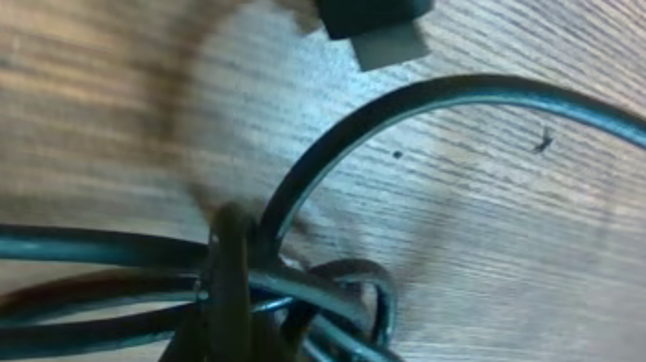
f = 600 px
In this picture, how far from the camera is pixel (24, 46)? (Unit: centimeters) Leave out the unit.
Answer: 9.6
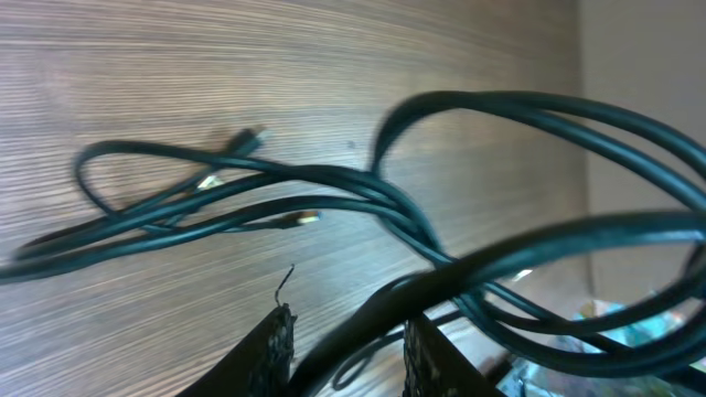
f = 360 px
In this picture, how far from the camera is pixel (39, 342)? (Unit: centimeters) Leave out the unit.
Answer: 21.5
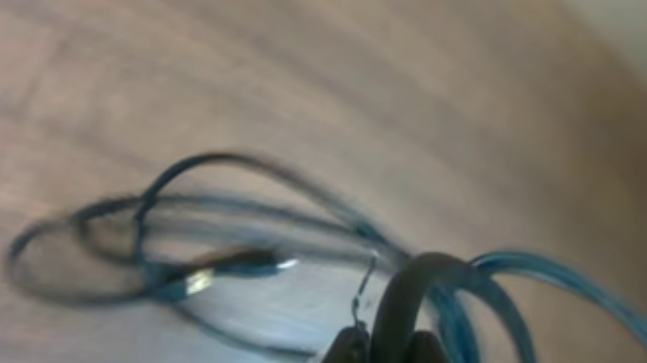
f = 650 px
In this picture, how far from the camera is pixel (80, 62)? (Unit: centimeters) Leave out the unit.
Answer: 36.3
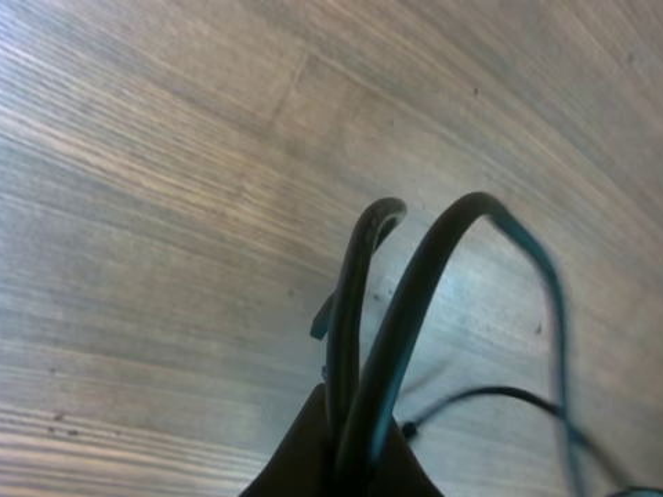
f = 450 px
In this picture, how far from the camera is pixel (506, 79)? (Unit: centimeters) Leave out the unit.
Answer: 27.8
